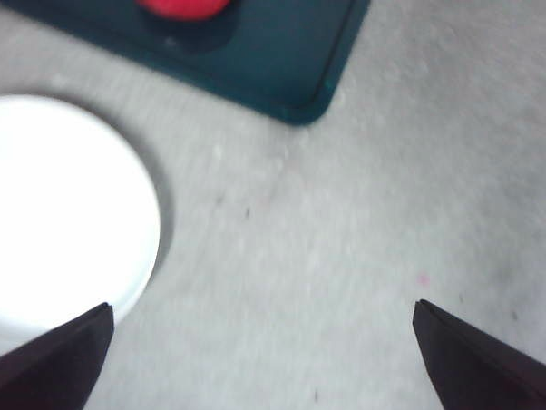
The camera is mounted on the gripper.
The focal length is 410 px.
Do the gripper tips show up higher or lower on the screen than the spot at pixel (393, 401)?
higher
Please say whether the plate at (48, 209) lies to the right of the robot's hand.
no
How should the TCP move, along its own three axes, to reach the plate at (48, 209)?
left by 6.3 inches; down by 1.3 inches; forward by 7.2 inches
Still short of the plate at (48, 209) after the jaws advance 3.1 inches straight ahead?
yes
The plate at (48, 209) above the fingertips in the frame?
yes
